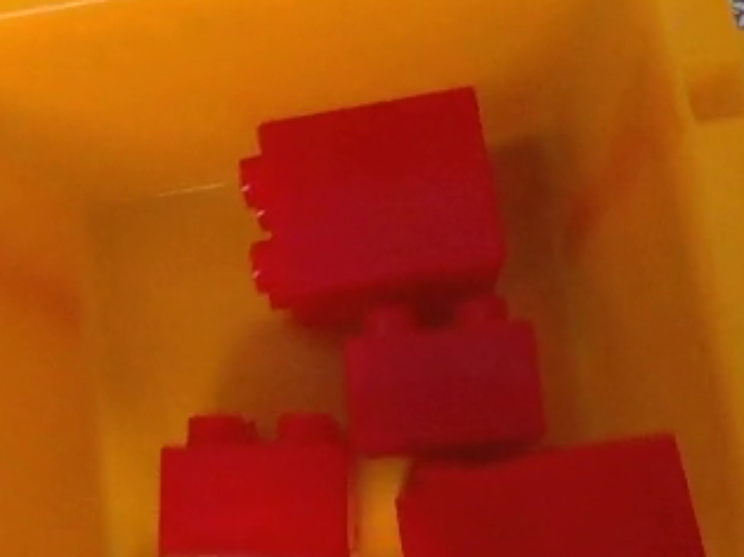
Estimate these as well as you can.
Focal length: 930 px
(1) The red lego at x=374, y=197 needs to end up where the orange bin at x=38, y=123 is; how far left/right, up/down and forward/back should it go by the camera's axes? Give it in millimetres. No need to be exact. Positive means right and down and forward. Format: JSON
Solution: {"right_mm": -54, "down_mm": -10, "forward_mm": -9}
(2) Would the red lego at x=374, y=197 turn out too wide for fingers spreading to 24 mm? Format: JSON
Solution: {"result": true}
